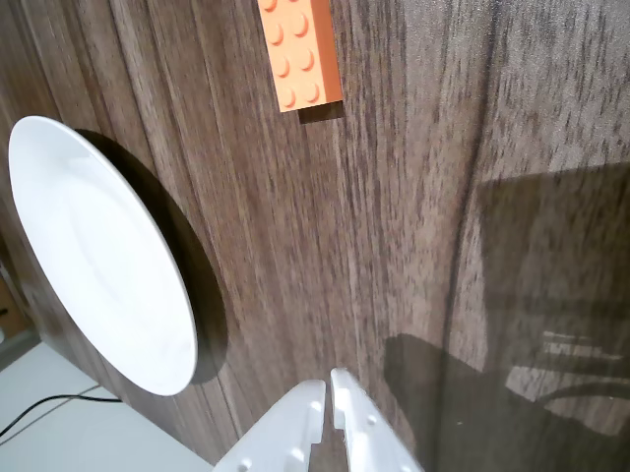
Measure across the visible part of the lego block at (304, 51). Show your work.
Real size ≈ 2.0 cm
Endpoints: (269, 56), (335, 47)
Size in pixels = sqrt((335 - 269)^2 + (56 - 47)^2) = 67 px
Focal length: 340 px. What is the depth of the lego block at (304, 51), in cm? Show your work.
Distance = focal length * real size / size in pixels = 340 * 2.0 / 67 = 10.1 cm
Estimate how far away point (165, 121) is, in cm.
16.2
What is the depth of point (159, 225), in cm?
20.2
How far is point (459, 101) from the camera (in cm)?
8.9
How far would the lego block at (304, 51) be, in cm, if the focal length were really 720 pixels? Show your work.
Distance = focal length * real size / size in pixels = 720 * 2.0 / 67 = 21.5 cm
